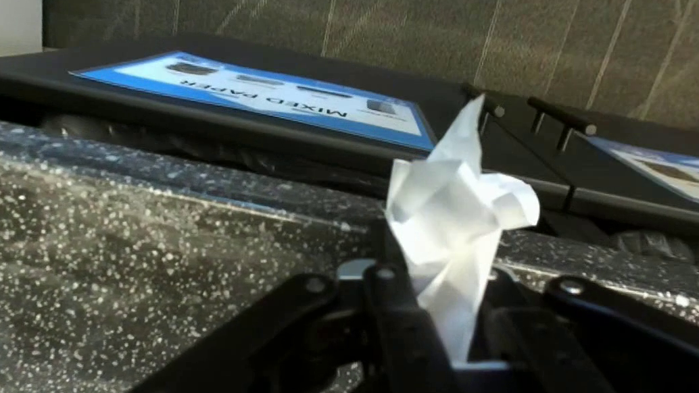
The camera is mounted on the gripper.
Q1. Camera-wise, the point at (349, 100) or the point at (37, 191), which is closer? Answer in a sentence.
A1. Pretty sure it's the point at (37, 191).

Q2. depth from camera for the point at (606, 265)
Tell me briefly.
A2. Around 7.8 inches.

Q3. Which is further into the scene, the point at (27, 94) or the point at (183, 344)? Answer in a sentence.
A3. The point at (27, 94) sits farther back.

